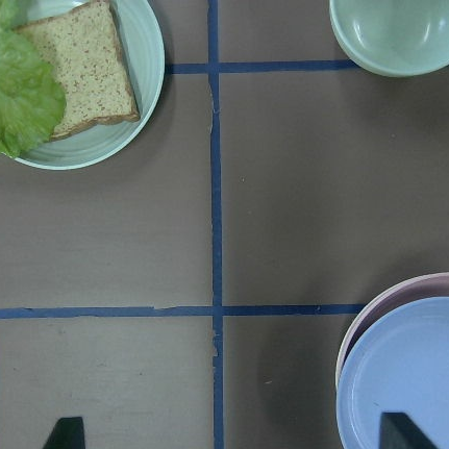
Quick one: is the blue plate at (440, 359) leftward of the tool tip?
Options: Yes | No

No

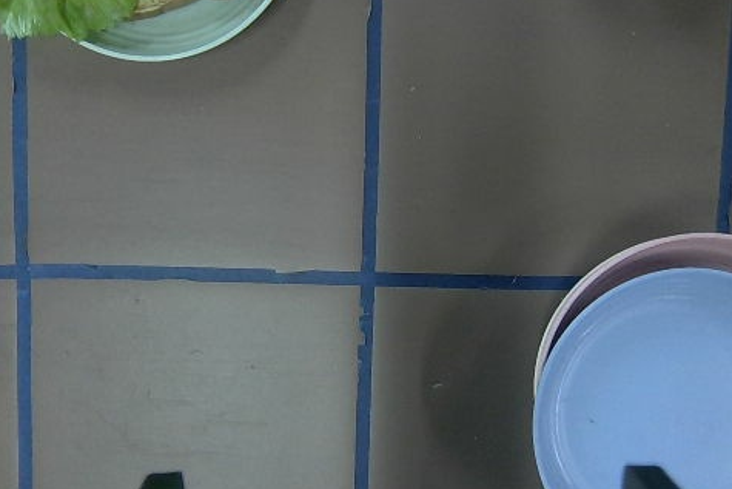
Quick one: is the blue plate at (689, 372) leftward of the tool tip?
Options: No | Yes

No

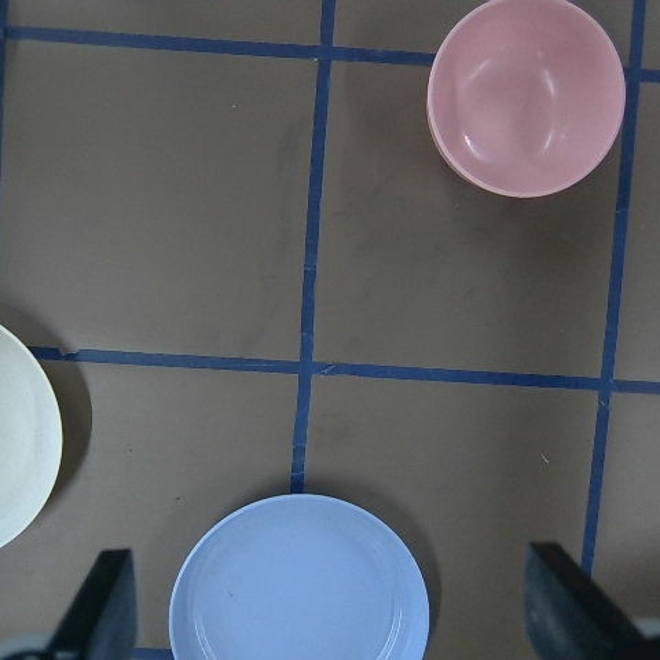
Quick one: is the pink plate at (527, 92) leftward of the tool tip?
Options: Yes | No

No

